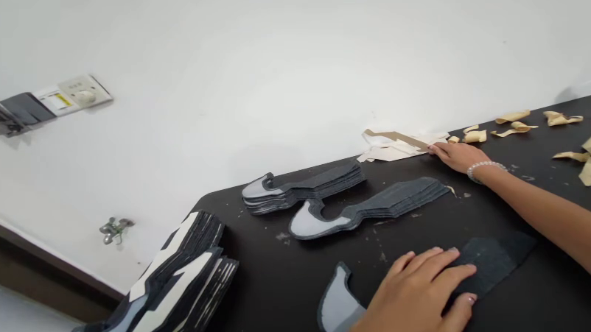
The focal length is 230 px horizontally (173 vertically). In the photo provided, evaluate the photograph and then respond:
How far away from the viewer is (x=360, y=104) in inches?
23.36

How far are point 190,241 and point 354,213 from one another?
31.2 centimetres

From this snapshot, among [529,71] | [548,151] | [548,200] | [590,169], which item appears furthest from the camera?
[529,71]

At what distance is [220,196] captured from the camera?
0.75 meters

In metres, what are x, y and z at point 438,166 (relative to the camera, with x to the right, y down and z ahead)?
(0.325, 0.001, 0.519)

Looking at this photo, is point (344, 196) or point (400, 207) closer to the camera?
point (400, 207)

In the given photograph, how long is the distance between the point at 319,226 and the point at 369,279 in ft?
0.42

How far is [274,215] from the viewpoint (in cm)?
58.6

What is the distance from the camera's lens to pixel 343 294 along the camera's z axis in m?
0.34

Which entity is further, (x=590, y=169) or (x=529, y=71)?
(x=529, y=71)

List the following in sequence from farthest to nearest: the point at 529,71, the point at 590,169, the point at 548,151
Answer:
the point at 529,71, the point at 548,151, the point at 590,169

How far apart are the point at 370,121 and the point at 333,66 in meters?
0.22

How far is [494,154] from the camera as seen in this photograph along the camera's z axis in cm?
49.1

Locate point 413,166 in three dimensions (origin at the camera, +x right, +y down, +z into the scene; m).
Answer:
(0.282, 0.001, 0.549)

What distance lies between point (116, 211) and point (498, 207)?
1158 mm

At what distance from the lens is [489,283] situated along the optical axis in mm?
292

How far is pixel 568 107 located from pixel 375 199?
0.64 metres

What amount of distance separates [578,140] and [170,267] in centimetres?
83.2

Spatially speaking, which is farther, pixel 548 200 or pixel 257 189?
pixel 257 189

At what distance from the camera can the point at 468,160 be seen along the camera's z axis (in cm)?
44.2

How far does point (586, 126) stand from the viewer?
1.518 feet

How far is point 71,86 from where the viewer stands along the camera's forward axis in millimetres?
570

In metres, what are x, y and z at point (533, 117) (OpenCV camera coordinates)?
(0.609, -0.163, 0.547)
